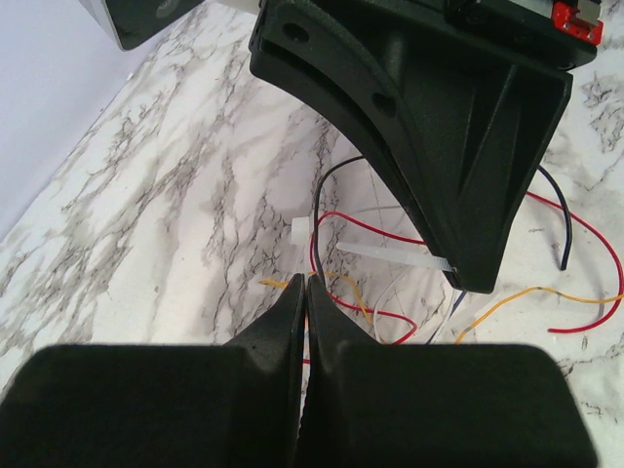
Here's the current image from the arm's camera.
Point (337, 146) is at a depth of 0.334 m.
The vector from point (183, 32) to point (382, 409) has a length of 0.665 m.
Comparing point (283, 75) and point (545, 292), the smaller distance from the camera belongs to point (283, 75).
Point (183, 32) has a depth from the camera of 0.576 m.
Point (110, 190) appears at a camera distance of 0.429 m.
